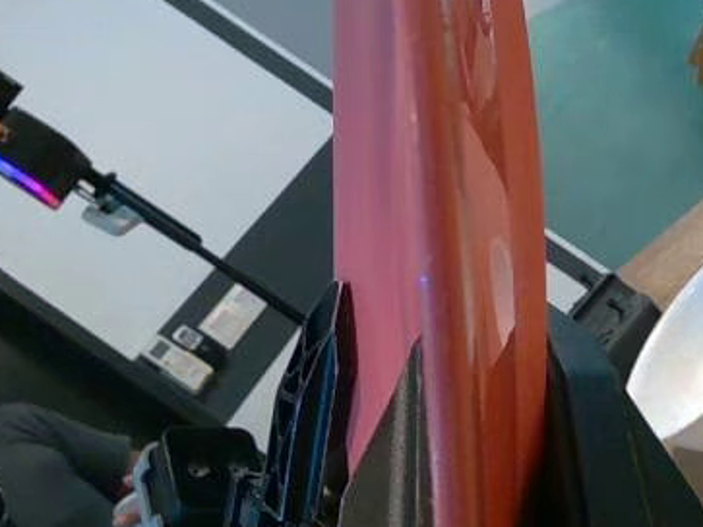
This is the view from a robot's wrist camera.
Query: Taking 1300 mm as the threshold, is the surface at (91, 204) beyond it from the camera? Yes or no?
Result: No.
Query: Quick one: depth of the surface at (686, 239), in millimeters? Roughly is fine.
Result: 709
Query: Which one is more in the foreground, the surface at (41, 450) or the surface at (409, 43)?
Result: surface at (409, 43)
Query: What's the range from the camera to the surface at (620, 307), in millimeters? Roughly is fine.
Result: 687
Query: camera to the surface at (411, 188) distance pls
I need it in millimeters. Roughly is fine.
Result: 65
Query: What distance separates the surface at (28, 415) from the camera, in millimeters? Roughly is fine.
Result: 1048
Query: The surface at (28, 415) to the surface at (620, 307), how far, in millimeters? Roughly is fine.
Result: 763
